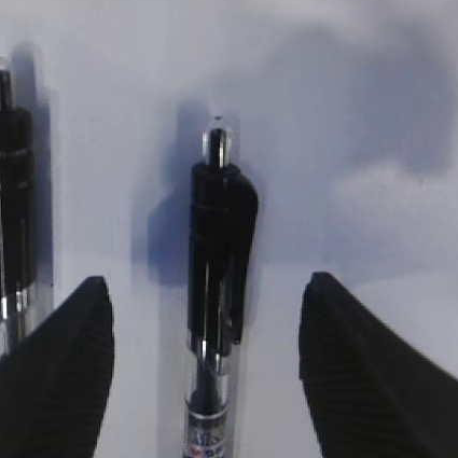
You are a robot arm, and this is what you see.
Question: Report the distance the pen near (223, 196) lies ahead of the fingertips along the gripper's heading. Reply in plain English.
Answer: The remaining forward travel before the fingers are even with the pen near (223, 196) is 0.7 cm.

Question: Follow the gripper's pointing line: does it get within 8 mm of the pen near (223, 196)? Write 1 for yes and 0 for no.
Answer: 0

